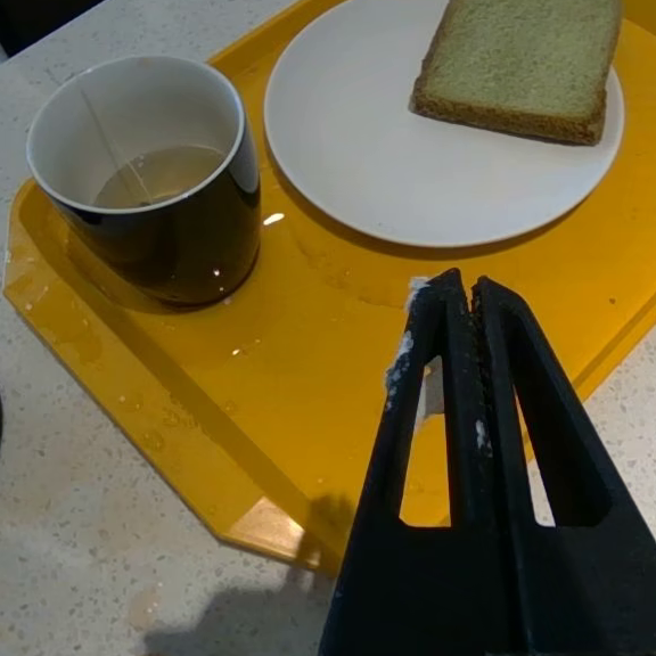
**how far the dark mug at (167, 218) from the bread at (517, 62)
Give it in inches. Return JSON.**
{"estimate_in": 8.8}

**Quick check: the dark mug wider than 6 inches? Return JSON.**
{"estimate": false}

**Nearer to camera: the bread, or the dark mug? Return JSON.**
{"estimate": "dark mug"}

